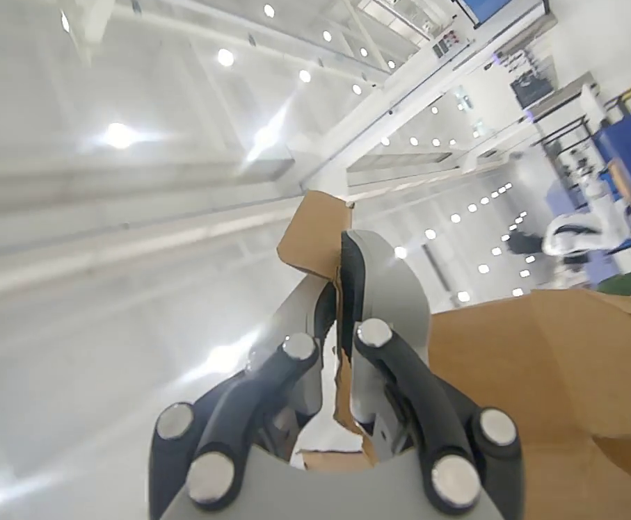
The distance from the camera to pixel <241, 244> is 5.01 m.
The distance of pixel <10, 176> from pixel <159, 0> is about 2.76 m.
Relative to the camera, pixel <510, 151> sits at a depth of 7.28 m.
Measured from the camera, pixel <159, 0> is 4.00 m away.
